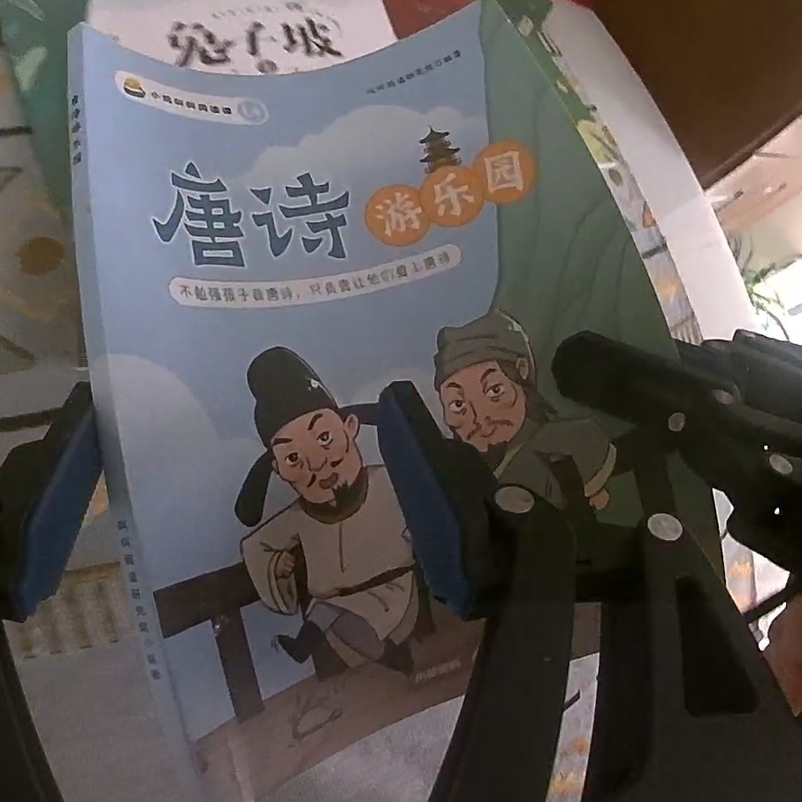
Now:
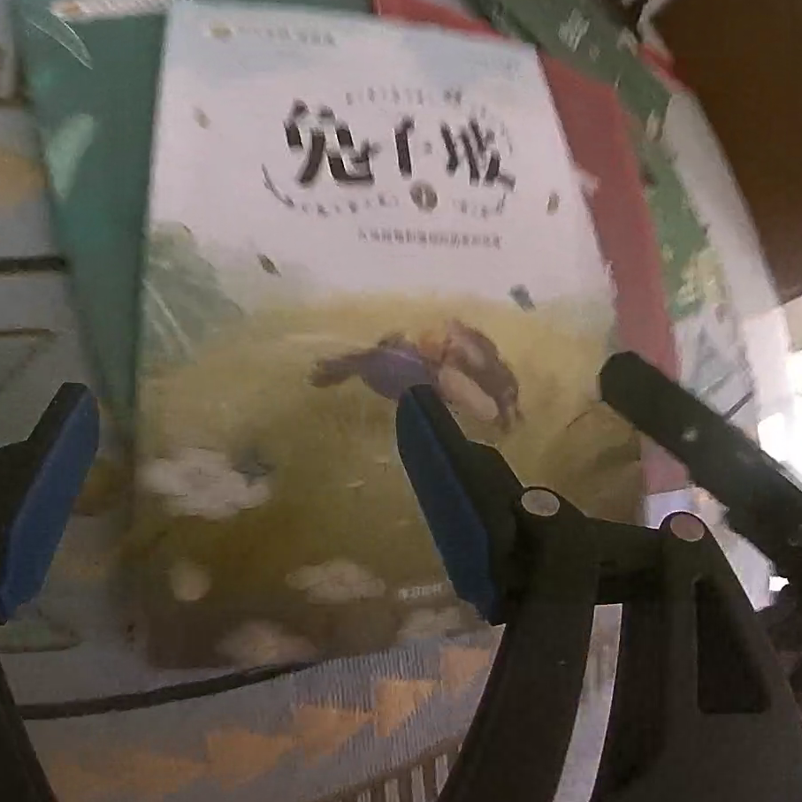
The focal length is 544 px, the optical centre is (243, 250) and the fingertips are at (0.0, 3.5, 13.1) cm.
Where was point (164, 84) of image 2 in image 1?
[88, 23]
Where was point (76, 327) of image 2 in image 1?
[37, 163]
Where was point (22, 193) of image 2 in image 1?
[1, 93]
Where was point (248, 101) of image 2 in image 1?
[144, 25]
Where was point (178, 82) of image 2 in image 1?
[98, 20]
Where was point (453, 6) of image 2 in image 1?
out of view
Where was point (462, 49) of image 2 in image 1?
out of view
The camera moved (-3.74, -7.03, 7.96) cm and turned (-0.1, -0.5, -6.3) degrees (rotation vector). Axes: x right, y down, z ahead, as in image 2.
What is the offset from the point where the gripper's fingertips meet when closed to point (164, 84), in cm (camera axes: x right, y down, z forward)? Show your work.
Same point in image 1: (88, 23)
Lens distortion: too large to triangulate
Depth by eye ≈ 18.0 cm
Right of the camera ≈ -2.7 cm
Down from the camera ≈ -5.7 cm
Offset = (right, down, depth) - fingertips = (-2.7, -5.7, 18.0) - (0.0, 3.5, 13.1) = (-2.7, -9.2, 4.9) cm
Is that point where the fingertips would close? no
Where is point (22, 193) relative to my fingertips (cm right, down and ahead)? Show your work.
Same point in image 1: (1, 93)
Lens distortion: too large to triangulate
Depth by eye ≈ 15.9 cm
Right of the camera ≈ -6.9 cm
Down from the camera ≈ -1.8 cm
Offset = (right, down, depth) - fingertips = (-6.9, -1.8, 15.9) - (0.0, 3.5, 13.1) = (-6.9, -5.3, 2.8) cm
Is that point where the fingertips would close? no
